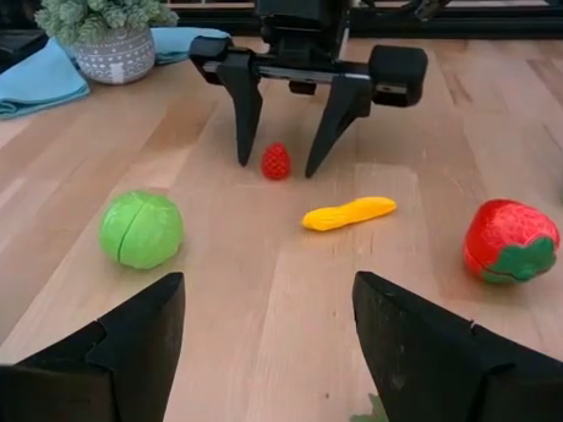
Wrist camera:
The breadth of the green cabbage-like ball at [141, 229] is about 51 millimeters.
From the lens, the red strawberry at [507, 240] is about 202 millimeters away.
